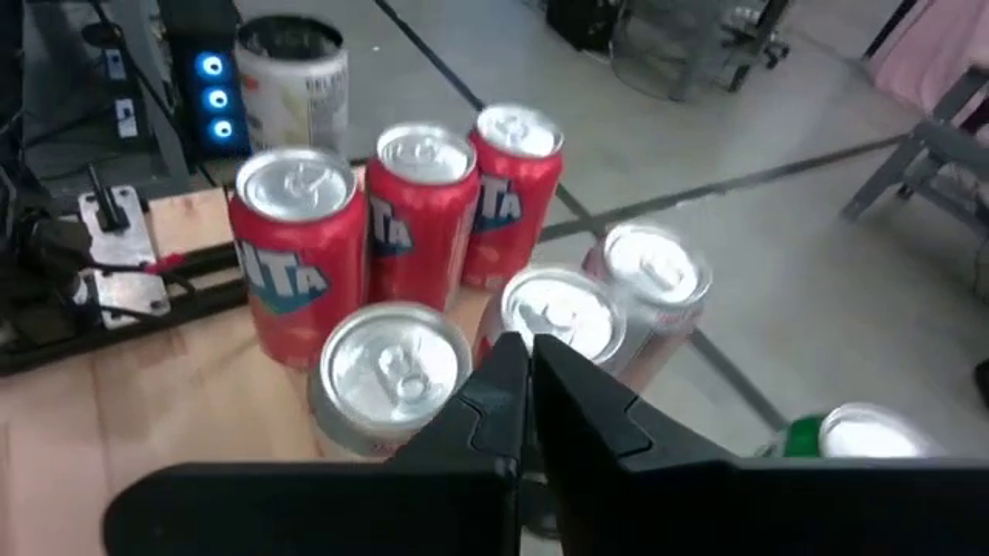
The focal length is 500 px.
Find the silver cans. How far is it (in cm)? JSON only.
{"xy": [396, 363], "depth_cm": 18.2}
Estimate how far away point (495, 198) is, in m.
0.30
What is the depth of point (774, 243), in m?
2.19
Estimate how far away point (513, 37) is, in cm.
319.7
